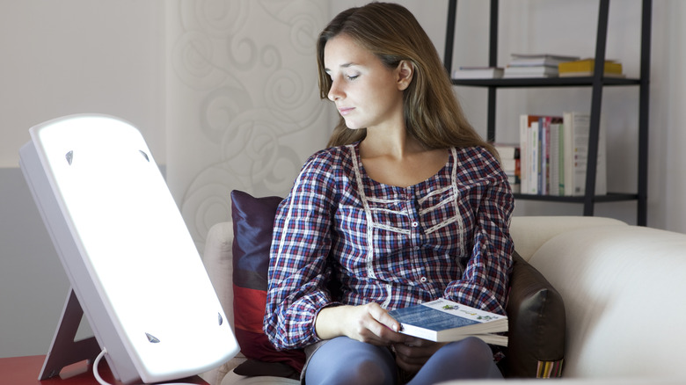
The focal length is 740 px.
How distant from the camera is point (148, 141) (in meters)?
2.54

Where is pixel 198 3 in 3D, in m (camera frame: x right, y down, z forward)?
(-0.51, -0.66, 2.58)

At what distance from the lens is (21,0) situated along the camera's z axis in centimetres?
229

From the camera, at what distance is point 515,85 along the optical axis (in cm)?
291

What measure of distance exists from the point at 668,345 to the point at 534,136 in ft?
5.42

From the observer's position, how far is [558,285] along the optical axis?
1.60m

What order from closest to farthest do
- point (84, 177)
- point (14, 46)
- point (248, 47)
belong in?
point (84, 177) → point (14, 46) → point (248, 47)

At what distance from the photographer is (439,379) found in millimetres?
1207

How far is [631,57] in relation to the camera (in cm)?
281

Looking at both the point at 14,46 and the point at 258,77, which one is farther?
the point at 258,77

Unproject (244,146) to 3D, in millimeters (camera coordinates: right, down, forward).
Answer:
(-362, -171, 2721)

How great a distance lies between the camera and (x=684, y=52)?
2.62m

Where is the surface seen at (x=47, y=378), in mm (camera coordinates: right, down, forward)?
(-511, 322, 1275)

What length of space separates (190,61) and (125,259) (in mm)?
1547

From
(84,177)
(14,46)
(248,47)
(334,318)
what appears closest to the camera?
(84,177)

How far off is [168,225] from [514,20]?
233 cm

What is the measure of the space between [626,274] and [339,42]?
77 cm

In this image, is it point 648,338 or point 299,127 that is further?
point 299,127

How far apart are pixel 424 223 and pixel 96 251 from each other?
0.71 metres

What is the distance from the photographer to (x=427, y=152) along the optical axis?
5.65 ft

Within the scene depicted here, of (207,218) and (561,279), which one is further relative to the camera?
(207,218)

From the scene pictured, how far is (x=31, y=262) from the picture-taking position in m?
2.31

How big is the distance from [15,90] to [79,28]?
0.95 feet
